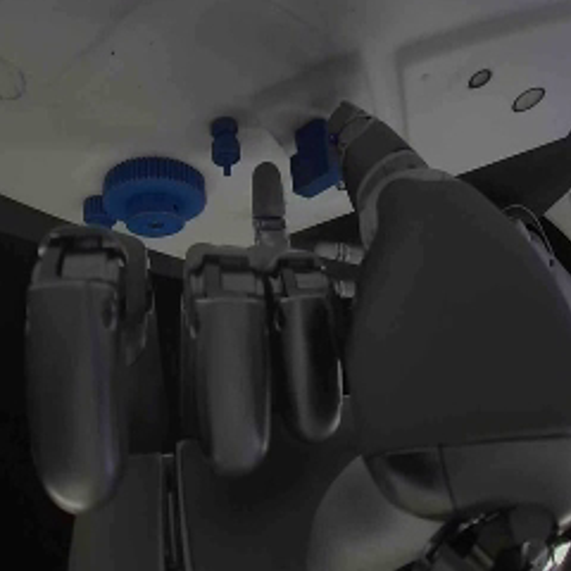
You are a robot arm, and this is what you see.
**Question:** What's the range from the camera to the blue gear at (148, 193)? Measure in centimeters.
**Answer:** 16.6 cm

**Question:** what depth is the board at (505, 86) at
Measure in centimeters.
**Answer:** 12.7 cm

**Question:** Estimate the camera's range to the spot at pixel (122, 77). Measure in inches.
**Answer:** 4.2 in

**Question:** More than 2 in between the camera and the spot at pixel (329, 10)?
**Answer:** yes

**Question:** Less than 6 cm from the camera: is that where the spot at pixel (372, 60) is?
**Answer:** no

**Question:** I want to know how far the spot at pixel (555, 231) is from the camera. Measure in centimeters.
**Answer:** 103.7 cm

